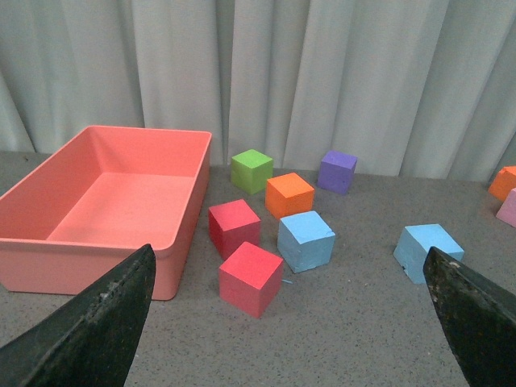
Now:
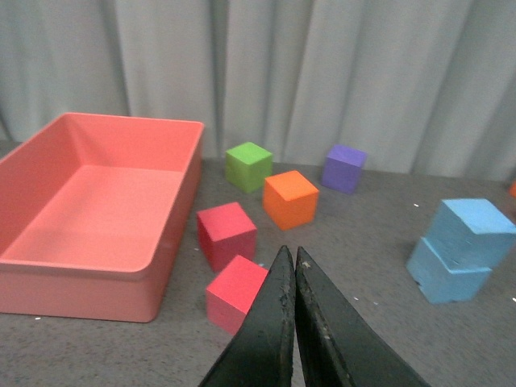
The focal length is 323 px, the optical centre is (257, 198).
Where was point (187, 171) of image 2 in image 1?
[199, 173]
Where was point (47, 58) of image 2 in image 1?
[72, 78]
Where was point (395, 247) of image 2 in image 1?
[383, 238]
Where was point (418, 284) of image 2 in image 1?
[404, 268]
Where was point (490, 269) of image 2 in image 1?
[463, 251]
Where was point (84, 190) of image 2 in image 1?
[105, 194]
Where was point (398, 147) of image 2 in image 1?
[386, 151]
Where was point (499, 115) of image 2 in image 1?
[475, 122]
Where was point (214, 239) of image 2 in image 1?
[223, 229]
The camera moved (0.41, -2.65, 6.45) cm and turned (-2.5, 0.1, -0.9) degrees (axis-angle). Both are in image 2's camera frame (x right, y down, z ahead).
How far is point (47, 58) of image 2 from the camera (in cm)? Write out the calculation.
Same point in image 1: (72, 78)
Lens distortion: small
With the camera's turn undone = (72, 78) rotated by (2.5, -0.1, 0.9) degrees = (70, 59)
Disparity in x = 70 - 47 = 23 px
Pixels from centre = 70 - 257 = -187 px
Depth = (focal length * move right - pixels from centre * move ahead) / disparity = (323 * 0.41 - (-187) * 6.45) / 23 = (132.43 - (-1206.15)) / 23 = 1338.58 / 23 = 58.2 cm
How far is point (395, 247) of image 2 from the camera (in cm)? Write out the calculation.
Same point in image 1: (383, 238)
Lens distortion: small
With the camera's turn undone = (383, 238) rotated by (2.5, -0.1, 0.9) degrees = (381, 226)
Disparity in y = 226 - 247 = -21 px
Pixels from centre = 226 - 198 = 28 px
Depth = (focal length * move down - pixels from centre * move ahead) / disparity = (323 * (-2.65) - 28 * 6.45) / (-21) = (-855.95 - 180.6) / (-21) = -1036.55 / (-21) = 49.4 cm
